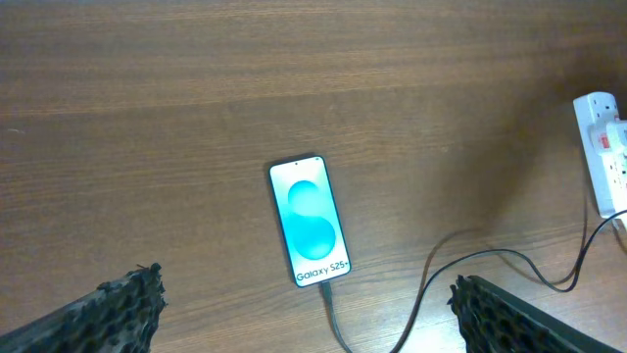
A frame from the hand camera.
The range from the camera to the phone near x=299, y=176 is 16 inches.
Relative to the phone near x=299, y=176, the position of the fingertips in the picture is lower.
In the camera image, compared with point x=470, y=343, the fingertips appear higher.
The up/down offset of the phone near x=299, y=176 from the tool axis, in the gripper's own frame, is 4 inches down.
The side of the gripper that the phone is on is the left.
